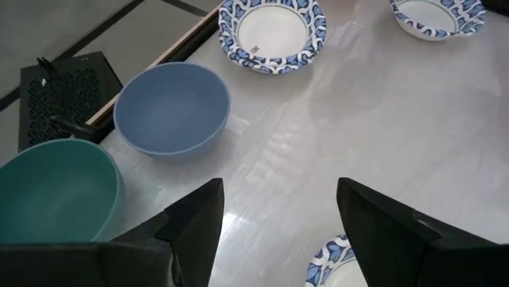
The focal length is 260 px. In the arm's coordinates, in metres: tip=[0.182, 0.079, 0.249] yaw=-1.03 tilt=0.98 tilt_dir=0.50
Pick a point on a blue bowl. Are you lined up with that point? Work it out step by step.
Blue bowl: at (172, 107)
Going straight down, the gripper lands at: (255, 281)
Offset right in the image ~ -0.135 m
Offset up in the image ~ 0.238 m
Image right, in the arm's axes = (cos(yaw), sin(yaw)) = (cos(-1.03), sin(-1.03)) = (0.515, -0.857)
Image up, in the arm's axes = (-sin(yaw), cos(yaw)) = (0.857, 0.515)
Move = offset right * image right + offset up * image up = -0.135 * (0.515, -0.857) + 0.238 * (0.857, 0.515) = (0.134, 0.238) m
Goal = tip + move = (0.182, 0.079) + (0.134, 0.238) = (0.316, 0.317) m
Length of the move = sqrt(0.134**2 + 0.238**2) = 0.273 m
Lined up (within 0.02 m)? 0.273 >= 0.02, so no
